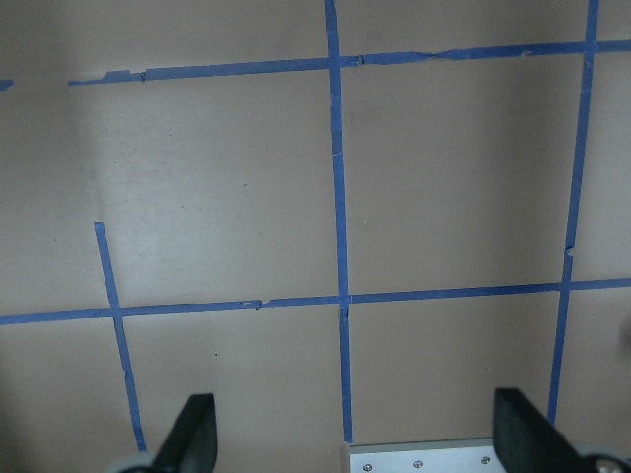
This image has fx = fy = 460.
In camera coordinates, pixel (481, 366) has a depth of 520 mm.
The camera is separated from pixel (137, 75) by 428 mm.
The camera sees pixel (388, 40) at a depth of 420 mm.
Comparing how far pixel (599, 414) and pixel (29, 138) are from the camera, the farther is pixel (599, 414).
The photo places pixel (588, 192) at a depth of 463 mm.
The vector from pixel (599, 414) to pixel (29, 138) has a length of 694 mm.
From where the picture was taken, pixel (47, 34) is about 417 mm away.
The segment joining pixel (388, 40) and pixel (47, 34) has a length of 312 mm.
